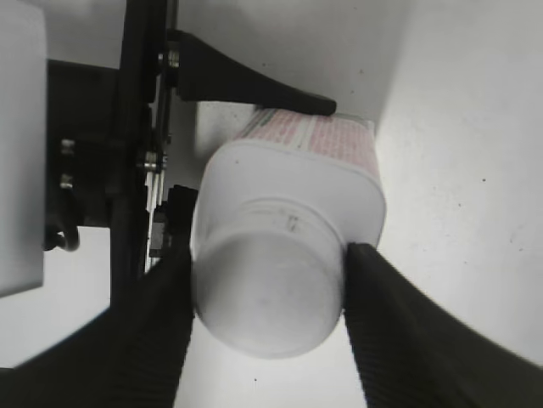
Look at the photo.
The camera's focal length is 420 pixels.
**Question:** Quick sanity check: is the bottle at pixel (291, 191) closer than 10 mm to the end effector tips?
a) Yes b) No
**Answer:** b

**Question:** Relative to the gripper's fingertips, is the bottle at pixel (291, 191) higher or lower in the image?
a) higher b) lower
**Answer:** a

